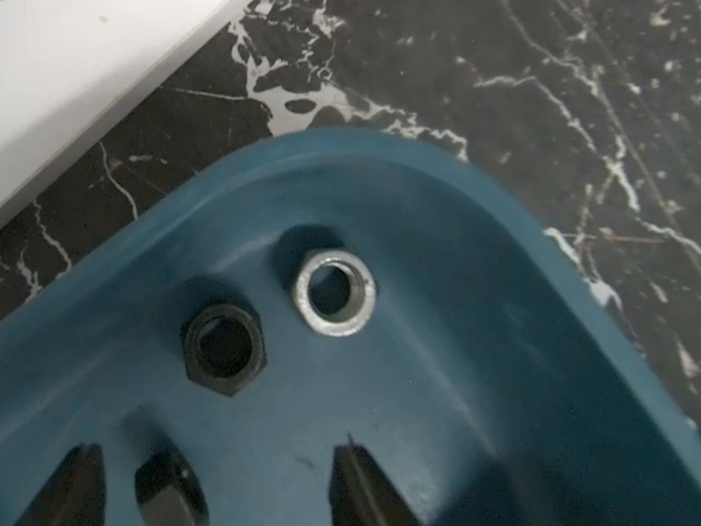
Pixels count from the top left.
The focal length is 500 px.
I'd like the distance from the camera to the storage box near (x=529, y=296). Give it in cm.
About 11.8 centimetres

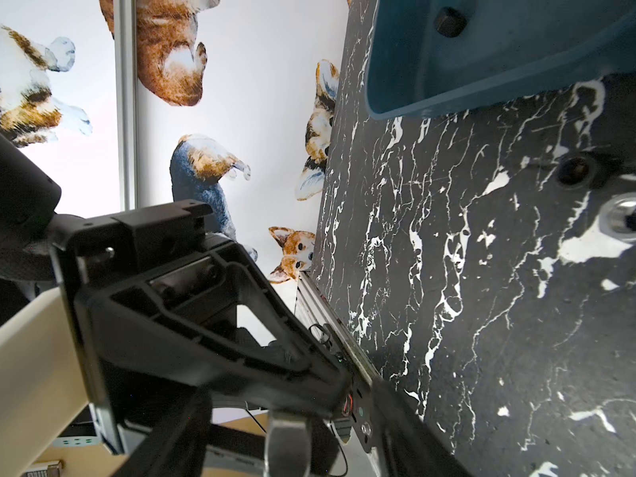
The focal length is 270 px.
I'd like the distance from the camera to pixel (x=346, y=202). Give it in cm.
About 48.9 centimetres

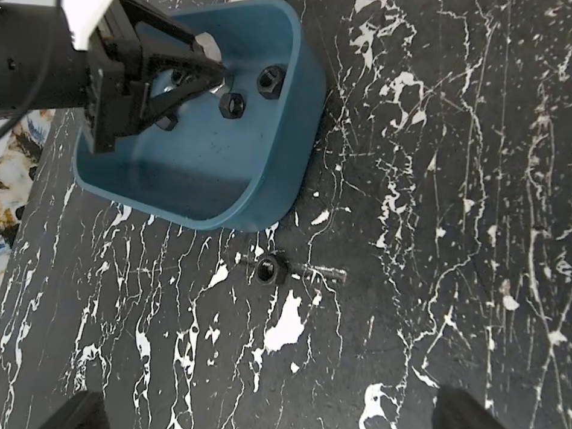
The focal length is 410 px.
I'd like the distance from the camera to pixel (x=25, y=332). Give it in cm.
About 48.2 centimetres

